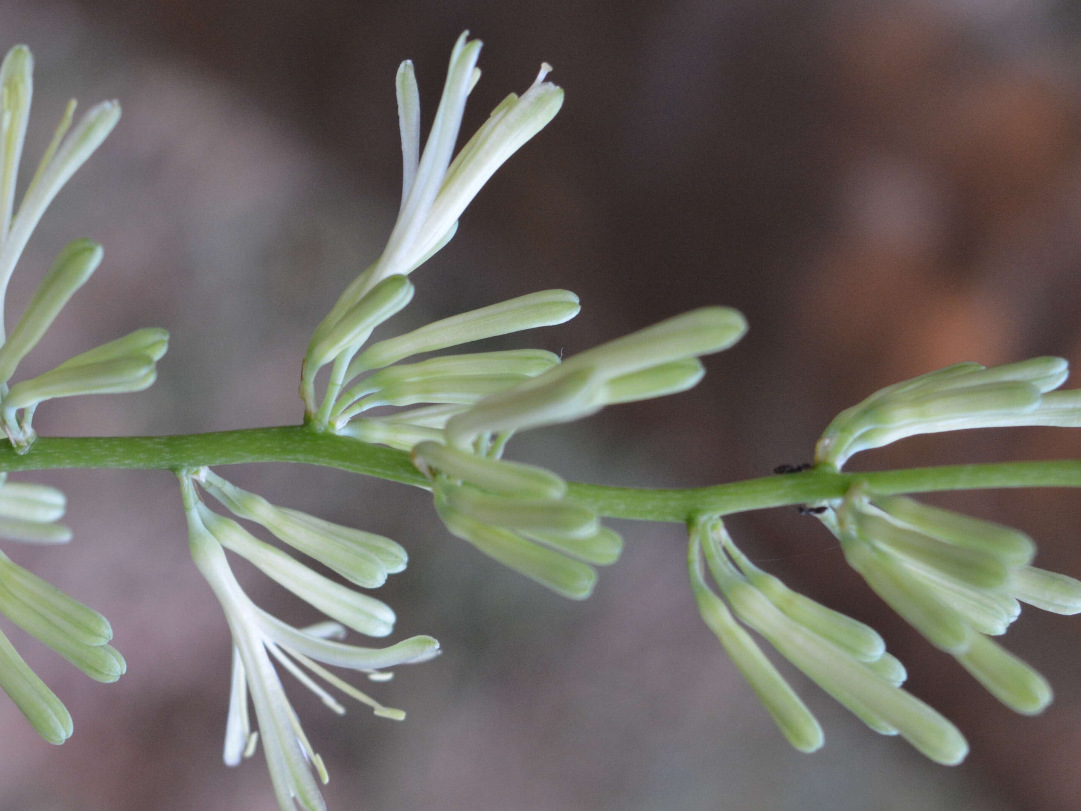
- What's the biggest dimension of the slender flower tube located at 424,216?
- 2.7 cm
